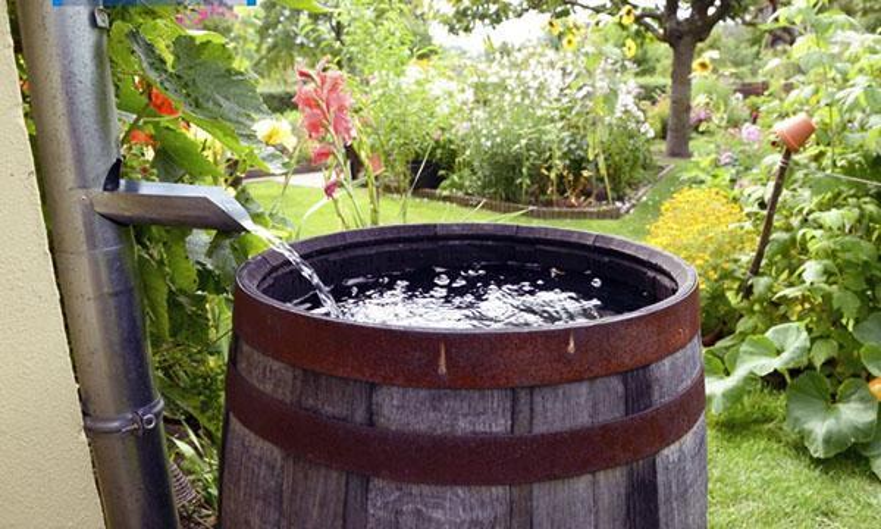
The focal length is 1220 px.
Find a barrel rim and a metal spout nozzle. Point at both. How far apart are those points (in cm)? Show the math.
Barrel rim: pixel (467, 347), depth ≈ 144.9 cm
Metal spout nozzle: pixel (172, 206), depth ≈ 155.6 cm
Gap across the image ≈ 41.1 cm
Depth gap = 155.6 − 144.9 = 10.7 cm
Distance = √(gap across the image² + depth gap²) = √(41.1² + 10.7²) = 42.5 cm
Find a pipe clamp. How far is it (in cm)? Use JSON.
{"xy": [128, 420], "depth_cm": 166.8}
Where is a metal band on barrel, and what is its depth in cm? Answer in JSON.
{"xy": [464, 450], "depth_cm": 147.1}
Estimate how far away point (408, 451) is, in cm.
147.9
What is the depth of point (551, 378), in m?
1.47
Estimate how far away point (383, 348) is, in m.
1.47
